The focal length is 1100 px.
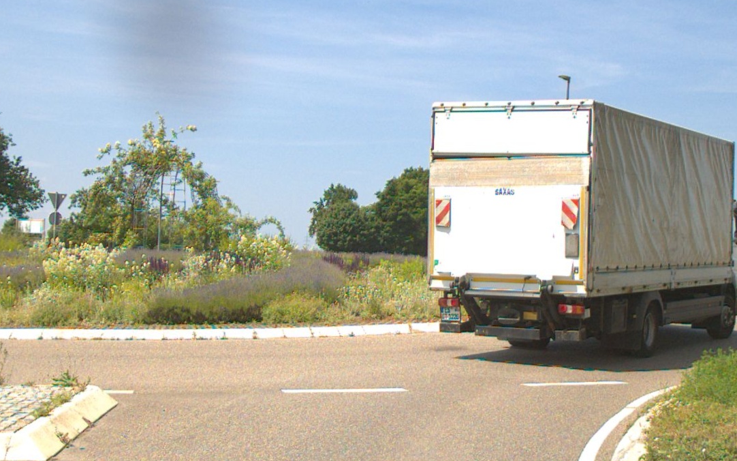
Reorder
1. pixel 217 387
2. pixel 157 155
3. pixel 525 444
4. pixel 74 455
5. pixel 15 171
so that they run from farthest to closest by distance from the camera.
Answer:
pixel 15 171 → pixel 157 155 → pixel 217 387 → pixel 525 444 → pixel 74 455

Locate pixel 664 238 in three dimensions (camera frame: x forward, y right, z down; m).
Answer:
(17.58, 4.73, 0.12)

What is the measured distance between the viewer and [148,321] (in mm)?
19490

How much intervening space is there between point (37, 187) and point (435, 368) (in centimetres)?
6257

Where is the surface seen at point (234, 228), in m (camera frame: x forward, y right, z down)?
(28.39, -3.46, -0.04)

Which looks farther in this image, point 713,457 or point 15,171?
point 15,171

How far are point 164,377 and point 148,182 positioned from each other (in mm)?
17174

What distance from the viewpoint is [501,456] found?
874cm

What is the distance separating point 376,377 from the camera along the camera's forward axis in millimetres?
13945

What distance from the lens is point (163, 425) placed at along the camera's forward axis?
976 cm

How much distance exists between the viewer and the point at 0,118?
6774 cm

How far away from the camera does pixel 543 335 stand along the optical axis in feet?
51.4

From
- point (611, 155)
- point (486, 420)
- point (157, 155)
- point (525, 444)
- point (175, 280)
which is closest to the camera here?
point (525, 444)

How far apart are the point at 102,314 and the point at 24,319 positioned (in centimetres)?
135

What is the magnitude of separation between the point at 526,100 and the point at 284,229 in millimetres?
13966

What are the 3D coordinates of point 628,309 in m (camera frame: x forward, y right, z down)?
(16.82, 3.98, 1.16)

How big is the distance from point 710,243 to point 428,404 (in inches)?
400

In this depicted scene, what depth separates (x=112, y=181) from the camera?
2917 centimetres

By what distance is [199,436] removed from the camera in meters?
9.20

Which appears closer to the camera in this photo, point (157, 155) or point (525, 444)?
point (525, 444)

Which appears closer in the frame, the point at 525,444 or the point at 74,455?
the point at 74,455

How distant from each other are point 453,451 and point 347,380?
15.5 ft

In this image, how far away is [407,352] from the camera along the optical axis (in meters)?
17.1
